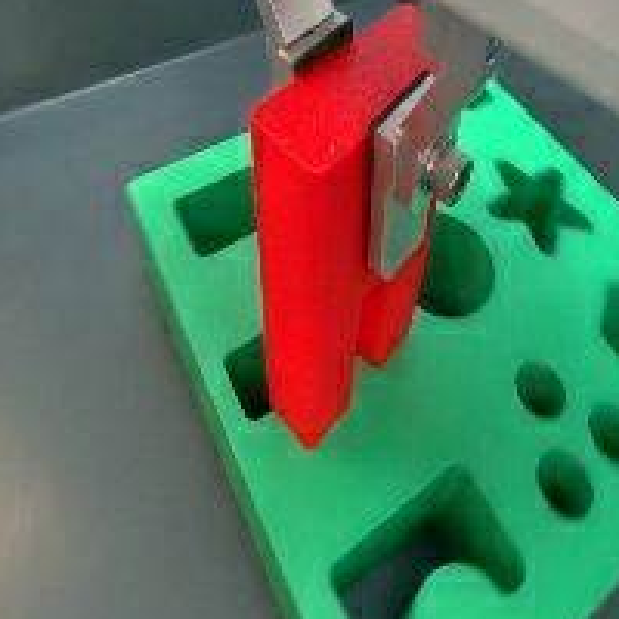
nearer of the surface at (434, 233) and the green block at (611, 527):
the green block at (611, 527)
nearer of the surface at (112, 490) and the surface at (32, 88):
the surface at (112, 490)
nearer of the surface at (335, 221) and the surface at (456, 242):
the surface at (335, 221)
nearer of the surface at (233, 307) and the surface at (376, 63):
the surface at (376, 63)
